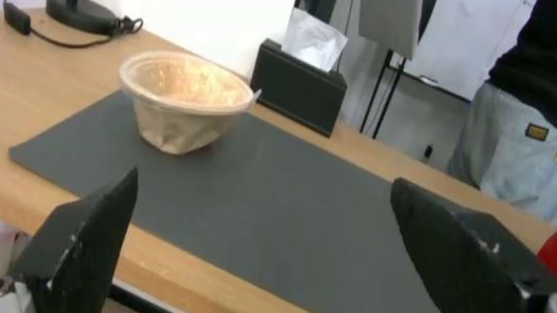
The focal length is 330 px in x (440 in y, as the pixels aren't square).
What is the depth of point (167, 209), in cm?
34.8
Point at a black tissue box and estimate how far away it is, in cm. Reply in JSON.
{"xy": [303, 92], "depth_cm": 70.6}
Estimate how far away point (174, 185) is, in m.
0.38
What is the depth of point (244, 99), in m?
0.48
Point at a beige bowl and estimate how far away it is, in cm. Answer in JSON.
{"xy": [176, 116], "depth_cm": 37.8}
